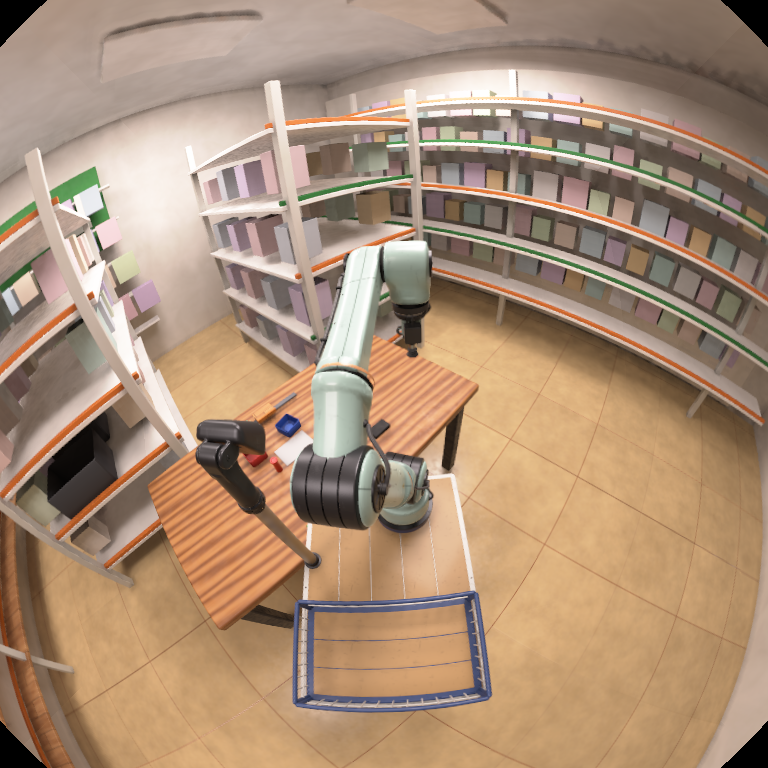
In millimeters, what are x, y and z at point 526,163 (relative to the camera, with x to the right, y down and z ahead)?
(1443, -2234, 2323)

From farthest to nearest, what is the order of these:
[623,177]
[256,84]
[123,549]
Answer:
[256,84] → [623,177] → [123,549]

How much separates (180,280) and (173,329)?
0.68 metres

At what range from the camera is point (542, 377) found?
2606 millimetres

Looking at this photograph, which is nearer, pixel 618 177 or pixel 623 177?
pixel 623 177

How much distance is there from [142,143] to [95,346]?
9.925 feet

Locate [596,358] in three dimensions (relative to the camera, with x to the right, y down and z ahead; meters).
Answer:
(2.271, -0.272, 2.741)

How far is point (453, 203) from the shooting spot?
114.03 inches

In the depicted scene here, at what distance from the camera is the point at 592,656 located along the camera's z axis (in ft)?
3.09

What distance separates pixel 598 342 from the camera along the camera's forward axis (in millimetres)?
2939

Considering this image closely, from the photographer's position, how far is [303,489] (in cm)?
31.7

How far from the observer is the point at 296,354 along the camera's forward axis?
2534mm

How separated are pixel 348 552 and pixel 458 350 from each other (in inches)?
98.10

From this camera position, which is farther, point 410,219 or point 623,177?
point 410,219

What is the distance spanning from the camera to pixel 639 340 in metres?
2.01

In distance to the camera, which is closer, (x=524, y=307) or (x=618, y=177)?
(x=618, y=177)

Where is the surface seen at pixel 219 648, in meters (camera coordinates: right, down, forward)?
(-0.971, 1.562, 1.150)

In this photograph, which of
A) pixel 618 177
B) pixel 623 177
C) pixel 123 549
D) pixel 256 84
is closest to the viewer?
pixel 123 549

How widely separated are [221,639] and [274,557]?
107.6 cm

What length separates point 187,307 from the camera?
351.4cm

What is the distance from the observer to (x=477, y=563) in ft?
5.01

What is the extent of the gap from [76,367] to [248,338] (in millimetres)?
2177

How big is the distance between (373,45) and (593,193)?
268.2 cm
